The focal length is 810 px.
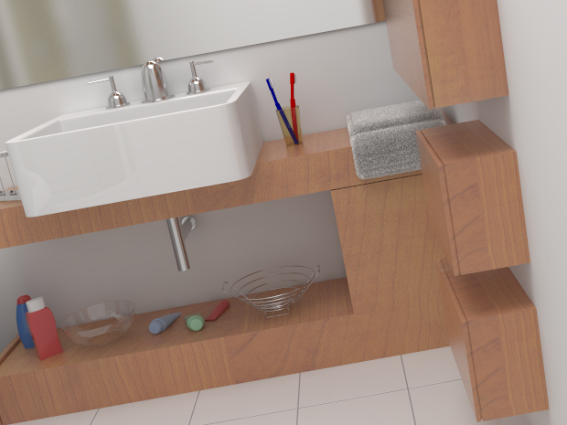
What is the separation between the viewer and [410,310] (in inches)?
102

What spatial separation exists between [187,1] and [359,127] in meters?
0.75

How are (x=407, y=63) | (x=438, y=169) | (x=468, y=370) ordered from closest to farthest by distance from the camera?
(x=438, y=169) < (x=468, y=370) < (x=407, y=63)

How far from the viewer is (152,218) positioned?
2.54m

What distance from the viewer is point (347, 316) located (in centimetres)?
260

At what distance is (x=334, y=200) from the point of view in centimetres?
250

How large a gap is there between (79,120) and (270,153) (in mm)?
636

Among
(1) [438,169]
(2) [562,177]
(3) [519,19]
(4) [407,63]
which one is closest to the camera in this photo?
(2) [562,177]

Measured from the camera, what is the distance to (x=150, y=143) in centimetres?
229

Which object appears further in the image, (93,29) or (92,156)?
(93,29)

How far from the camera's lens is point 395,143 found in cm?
241

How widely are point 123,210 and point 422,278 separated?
3.13 feet

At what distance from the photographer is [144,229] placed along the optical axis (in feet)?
9.62

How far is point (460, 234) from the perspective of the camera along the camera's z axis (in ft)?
5.49

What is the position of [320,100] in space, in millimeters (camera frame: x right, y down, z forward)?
(128, -384, 2778)

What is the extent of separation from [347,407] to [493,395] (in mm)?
694

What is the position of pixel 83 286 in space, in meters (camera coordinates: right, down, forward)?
(-0.71, 0.26, 3.00)

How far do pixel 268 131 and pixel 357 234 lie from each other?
535mm

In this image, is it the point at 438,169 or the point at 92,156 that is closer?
the point at 438,169

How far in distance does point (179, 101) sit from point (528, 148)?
143 centimetres

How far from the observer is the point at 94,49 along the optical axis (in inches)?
109

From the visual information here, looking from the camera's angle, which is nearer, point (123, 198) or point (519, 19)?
point (519, 19)

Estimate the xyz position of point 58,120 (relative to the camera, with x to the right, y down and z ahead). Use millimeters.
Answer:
(-724, -301, 2697)
